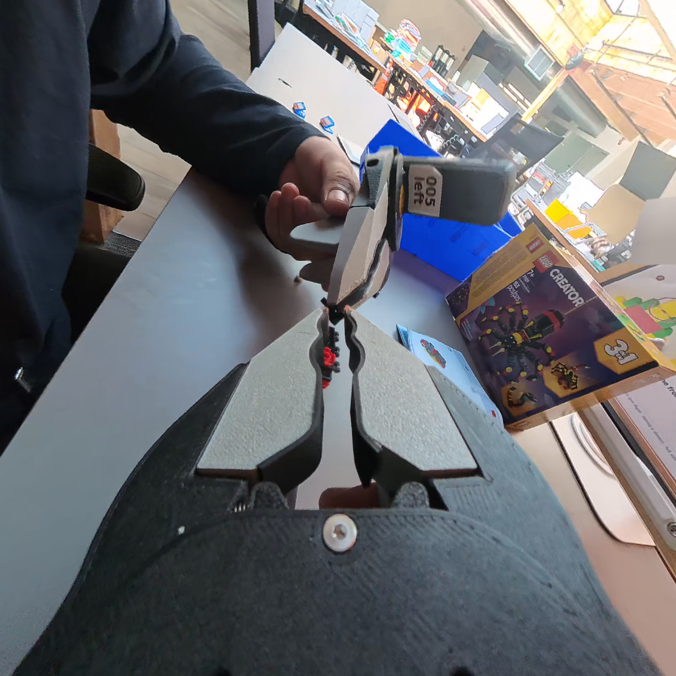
Prompt: The set box located at x=548, y=344 vs the surface at x=523, y=453, which is nearer the lens?
[a] the surface at x=523, y=453 [b] the set box located at x=548, y=344
Response: a

Prompt: The surface at x=464, y=228 vs the surface at x=641, y=21, which is nearer the lens?
[a] the surface at x=464, y=228 [b] the surface at x=641, y=21
Response: a

Prompt: The surface at x=555, y=30 vs the surface at x=47, y=669, which is nearer the lens?
[a] the surface at x=555, y=30 [b] the surface at x=47, y=669
Response: b

Prompt: The surface at x=656, y=166 vs the surface at x=96, y=468, which is nearer the lens?
[a] the surface at x=96, y=468 [b] the surface at x=656, y=166
Response: a

Prompt: The surface at x=656, y=166 is how far from the set box located at x=548, y=344?
[a] 4306 millimetres [b] 2014 millimetres [c] 2945 millimetres
Response: b

Prompt: Determine the distance from the surface at x=523, y=453 to the surface at x=464, y=228.
[a] 74 millimetres [b] 233 millimetres [c] 131 millimetres [d] 415 millimetres
Response: d

